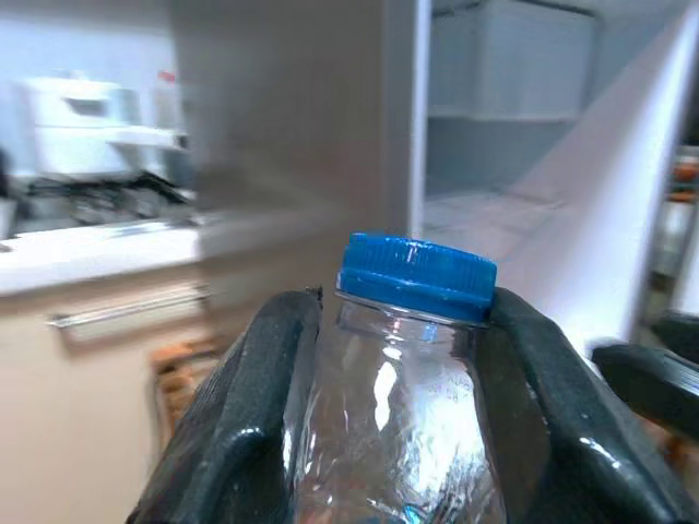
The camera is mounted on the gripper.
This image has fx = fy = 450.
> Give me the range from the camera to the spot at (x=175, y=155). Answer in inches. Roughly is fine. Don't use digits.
thirty-six inches
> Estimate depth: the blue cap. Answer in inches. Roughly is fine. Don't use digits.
three inches
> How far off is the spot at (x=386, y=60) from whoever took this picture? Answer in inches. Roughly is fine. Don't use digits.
eleven inches
